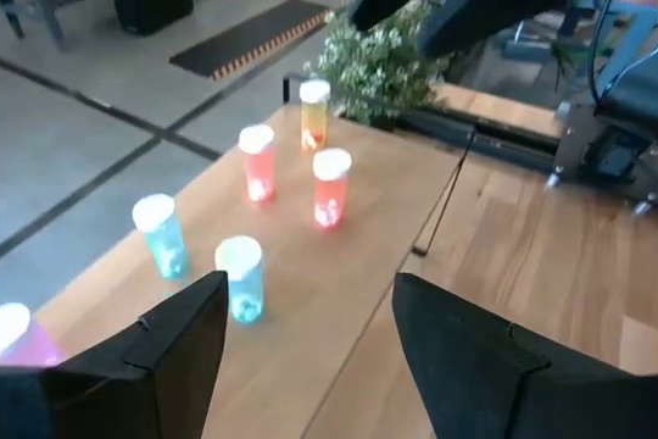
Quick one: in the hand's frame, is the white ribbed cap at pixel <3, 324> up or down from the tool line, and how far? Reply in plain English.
Shift 6.0cm down.
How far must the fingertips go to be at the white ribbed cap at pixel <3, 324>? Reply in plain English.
About 17.8cm.
